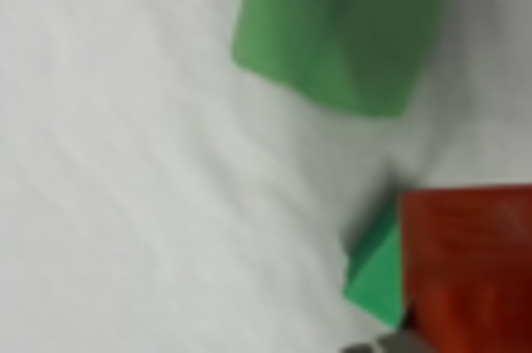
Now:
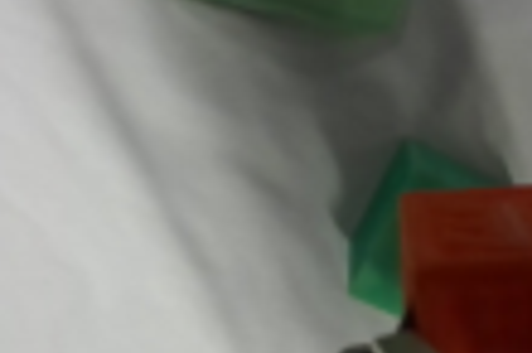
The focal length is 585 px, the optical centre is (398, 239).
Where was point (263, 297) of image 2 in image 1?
[280, 288]
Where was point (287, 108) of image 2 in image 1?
[317, 158]
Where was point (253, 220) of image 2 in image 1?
[281, 232]
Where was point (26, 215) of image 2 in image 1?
[119, 207]
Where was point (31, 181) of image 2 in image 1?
[127, 184]
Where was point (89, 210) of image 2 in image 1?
[165, 209]
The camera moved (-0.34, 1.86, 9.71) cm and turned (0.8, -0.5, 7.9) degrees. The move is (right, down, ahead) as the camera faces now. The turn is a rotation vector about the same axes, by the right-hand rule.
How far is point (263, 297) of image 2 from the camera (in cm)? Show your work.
Same point in image 1: (280, 288)
Lens distortion: small
Without the rotation = (280, 288) rotated by (-0.8, 0.5, -7.9) degrees = (294, 312)
Disparity in x = 294 - 263 = 31 px
Pixels from centre = 294 - 398 = -104 px
Depth = (focal length * move right - pixels from centre * move ahead) / disparity = (585 * (-0.34) - (-104) * 9.71) / 31 = (-198.9 - (-1009.84)) / 31 = 810.94 / 31 = 26.2 cm
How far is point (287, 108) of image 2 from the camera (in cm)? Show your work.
Same point in image 1: (317, 158)
Lens distortion: small
Without the rotation = (317, 158) rotated by (-0.8, 0.5, -7.9) degrees = (313, 178)
Disparity in y = 178 - 108 = 70 px
Pixels from centre = 178 - 239 = -61 px
Depth = (focal length * move down - pixels from centre * move ahead) / disparity = (585 * 1.86 - (-61) * 9.71) / 70 = (1088.1 - (-592.31)) / 70 = 1680.41 / 70 = 24.0 cm
